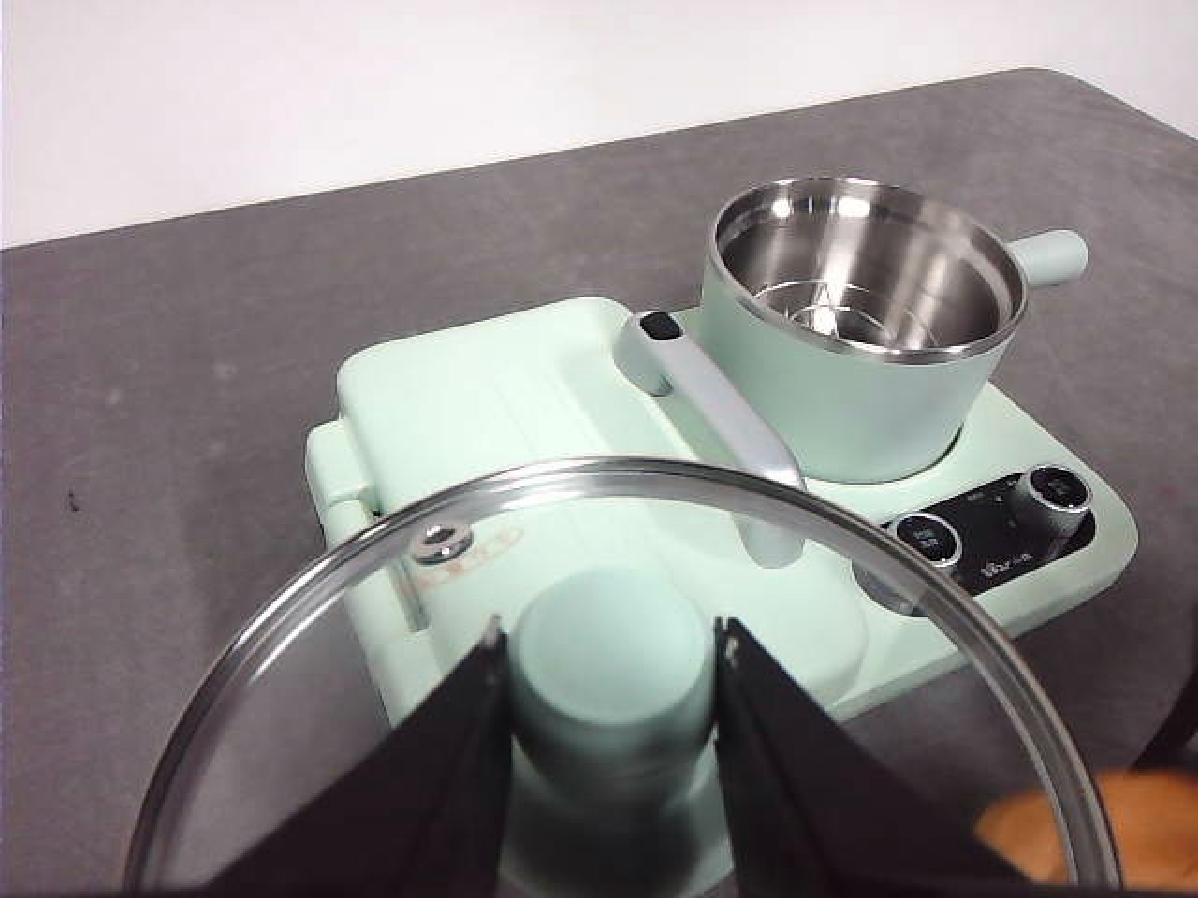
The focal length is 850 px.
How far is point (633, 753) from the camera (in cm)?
10.6
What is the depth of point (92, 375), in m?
0.531
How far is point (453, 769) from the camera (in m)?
0.084
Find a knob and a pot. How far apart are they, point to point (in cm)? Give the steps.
Knob: pixel (1051, 496), depth ≈ 41.5 cm
Pot: pixel (863, 313), depth ≈ 49.7 cm
Offset across the image ≈ 12.2 cm
Depth offset = 49.7 - 41.5 = 8.2 cm
Straight-line distance = √(offset across the image² + depth offset²) = √(12.2² + 8.2²) = 14.7 cm
